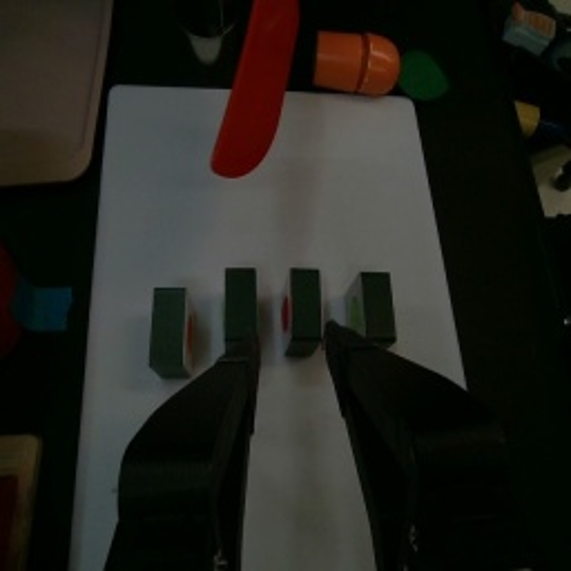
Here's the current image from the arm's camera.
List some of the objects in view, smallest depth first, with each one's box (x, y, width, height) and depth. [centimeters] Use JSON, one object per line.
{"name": "dark green rectangular block", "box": [149, 288, 41, 91], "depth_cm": 19.9}
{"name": "beige tray", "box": [0, 435, 42, 136], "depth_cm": 20.2}
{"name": "dark green rectangular block", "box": [225, 268, 34, 80], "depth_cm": 21.0}
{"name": "dark green rectangular block", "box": [286, 268, 37, 89], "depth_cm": 21.1}
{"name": "red round object", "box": [0, 245, 22, 114], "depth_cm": 21.4}
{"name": "dark green rectangular block", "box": [346, 272, 51, 74], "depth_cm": 22.0}
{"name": "blue tape piece", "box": [11, 277, 60, 55], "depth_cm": 23.1}
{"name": "white board", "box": [71, 87, 393, 484], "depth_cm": 27.8}
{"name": "beige tray", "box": [0, 0, 112, 187], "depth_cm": 28.2}
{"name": "orange plastic cup", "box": [314, 31, 85, 65], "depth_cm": 28.7}
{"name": "green plastic piece", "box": [399, 51, 49, 49], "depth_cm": 31.8}

